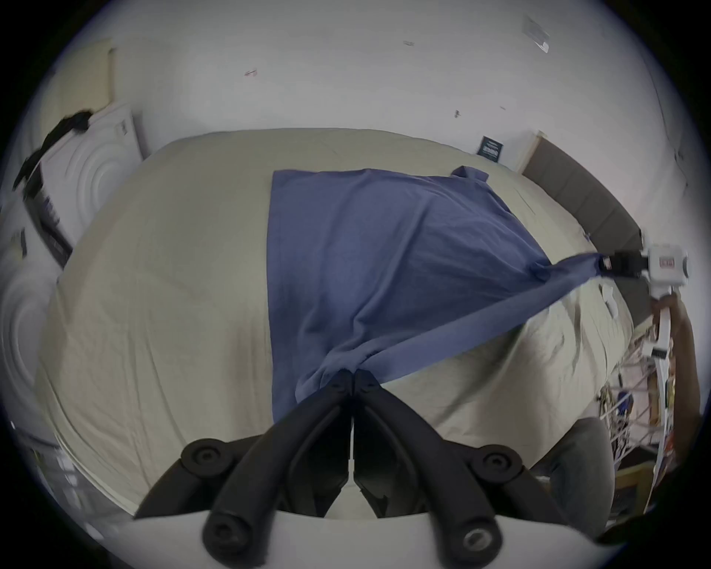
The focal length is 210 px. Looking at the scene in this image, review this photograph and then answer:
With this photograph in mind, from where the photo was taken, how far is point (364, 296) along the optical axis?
0.256 m

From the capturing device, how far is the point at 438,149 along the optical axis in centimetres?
72.2

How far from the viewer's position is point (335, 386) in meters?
0.090

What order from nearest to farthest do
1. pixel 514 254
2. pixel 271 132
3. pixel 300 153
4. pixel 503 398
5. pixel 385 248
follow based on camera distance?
pixel 503 398, pixel 385 248, pixel 514 254, pixel 300 153, pixel 271 132

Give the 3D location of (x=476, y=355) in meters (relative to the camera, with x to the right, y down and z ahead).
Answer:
(0.153, 0.090, 0.230)

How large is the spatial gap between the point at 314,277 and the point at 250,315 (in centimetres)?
9.2

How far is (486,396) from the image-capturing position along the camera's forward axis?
7.87 inches

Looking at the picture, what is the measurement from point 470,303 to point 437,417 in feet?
0.540

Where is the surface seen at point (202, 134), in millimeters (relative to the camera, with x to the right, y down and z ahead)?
(-726, -713, 641)

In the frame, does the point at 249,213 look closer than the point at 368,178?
Yes

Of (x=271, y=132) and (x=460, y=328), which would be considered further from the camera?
(x=271, y=132)

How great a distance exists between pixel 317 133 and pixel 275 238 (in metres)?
0.582

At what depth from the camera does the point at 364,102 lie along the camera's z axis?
0.689 meters

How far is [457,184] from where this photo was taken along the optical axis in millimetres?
459

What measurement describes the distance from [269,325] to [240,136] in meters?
0.763

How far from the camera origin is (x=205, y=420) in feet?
0.486

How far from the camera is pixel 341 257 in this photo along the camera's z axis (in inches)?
11.31

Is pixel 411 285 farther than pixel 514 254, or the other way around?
pixel 514 254

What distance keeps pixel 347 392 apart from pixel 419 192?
0.441m

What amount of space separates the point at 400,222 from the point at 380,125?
75.8cm

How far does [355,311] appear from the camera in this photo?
0.244 m

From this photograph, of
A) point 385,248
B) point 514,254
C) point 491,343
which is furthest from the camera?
point 514,254

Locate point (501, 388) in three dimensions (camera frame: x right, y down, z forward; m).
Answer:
(0.187, 0.132, 0.207)
